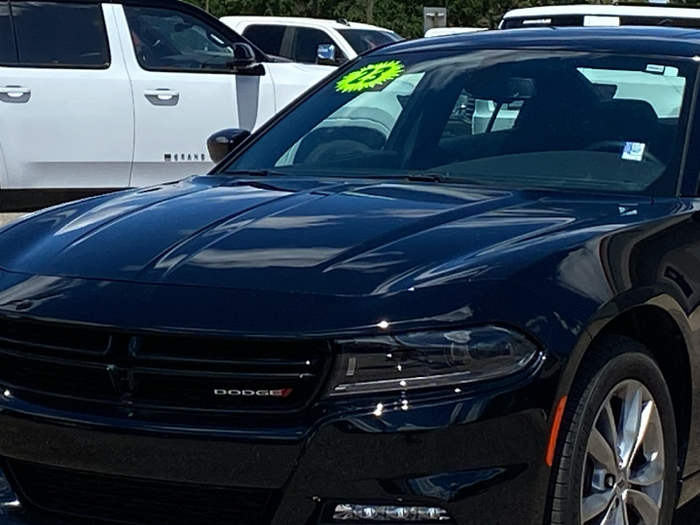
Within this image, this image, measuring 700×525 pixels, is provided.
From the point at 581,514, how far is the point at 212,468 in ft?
2.97

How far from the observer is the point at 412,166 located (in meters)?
5.48

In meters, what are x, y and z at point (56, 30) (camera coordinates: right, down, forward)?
(-2.12, -1.68, 13.03)

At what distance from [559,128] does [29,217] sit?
160cm

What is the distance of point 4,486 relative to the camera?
441cm

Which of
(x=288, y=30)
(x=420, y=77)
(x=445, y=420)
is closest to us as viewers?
(x=445, y=420)

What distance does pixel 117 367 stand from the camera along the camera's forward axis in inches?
165

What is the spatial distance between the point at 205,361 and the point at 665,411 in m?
1.28

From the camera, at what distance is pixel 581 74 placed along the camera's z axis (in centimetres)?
560

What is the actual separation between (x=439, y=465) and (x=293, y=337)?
1.43 ft

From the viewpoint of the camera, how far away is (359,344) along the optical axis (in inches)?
159

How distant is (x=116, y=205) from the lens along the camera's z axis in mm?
5174

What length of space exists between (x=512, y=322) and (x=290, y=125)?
6.90 ft

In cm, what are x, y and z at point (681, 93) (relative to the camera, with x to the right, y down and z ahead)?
(102, -52, 544)

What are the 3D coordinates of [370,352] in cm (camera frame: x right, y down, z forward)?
(5, 20, 404)

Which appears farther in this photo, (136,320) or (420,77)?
(420,77)

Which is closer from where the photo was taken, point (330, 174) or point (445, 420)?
point (445, 420)

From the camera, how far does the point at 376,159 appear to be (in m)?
5.61

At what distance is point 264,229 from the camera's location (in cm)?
464

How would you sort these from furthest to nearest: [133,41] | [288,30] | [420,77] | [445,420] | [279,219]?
[288,30] → [133,41] → [420,77] → [279,219] → [445,420]

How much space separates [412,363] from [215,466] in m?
0.50

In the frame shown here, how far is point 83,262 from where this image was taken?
450 centimetres
